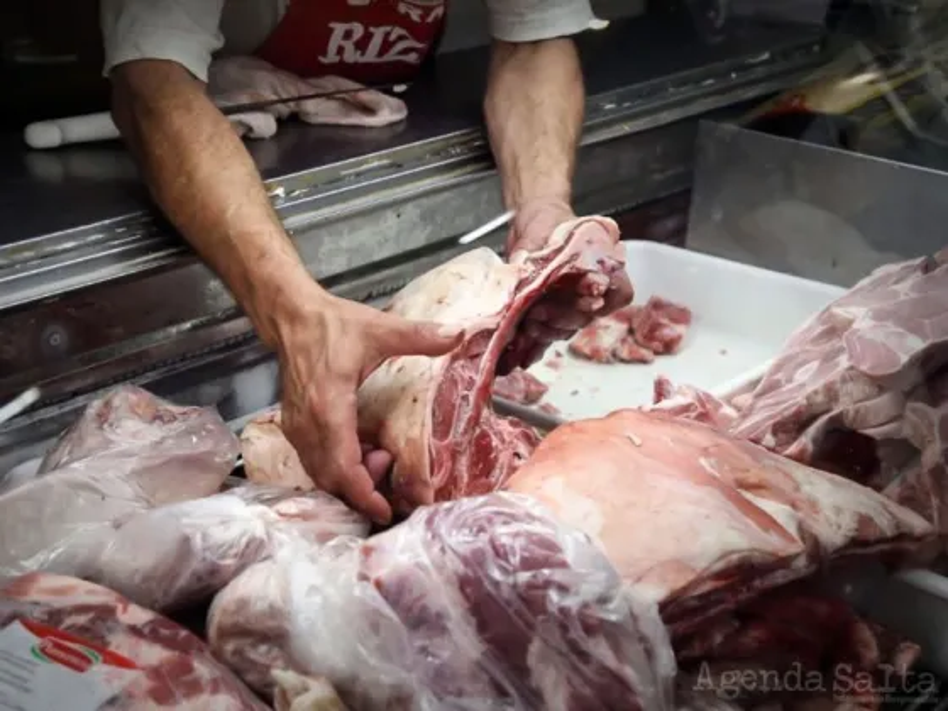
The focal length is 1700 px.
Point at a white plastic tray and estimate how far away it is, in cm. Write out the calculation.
Location: (710, 341)
Endpoints: (544, 398), (835, 286)
Apparent size = √((835 − 544)² + (398 − 286)²) = 312 px
True size ≈ 35.2 cm
Depth = focal length × true size / apparent size = 1700 × 35.2 / 312 = 191.8 cm
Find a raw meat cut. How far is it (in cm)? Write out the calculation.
Location: (705, 512)
Endpoints: (515, 474), (928, 552)
Apparent size = √((928 − 515)² + (552 − 474)²) = 420 px
True size ≈ 31.8 cm
Depth = focal length × true size / apparent size = 1700 × 31.8 / 420 = 128.7 cm
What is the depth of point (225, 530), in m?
1.295
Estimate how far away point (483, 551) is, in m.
1.200
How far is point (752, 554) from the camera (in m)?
1.244
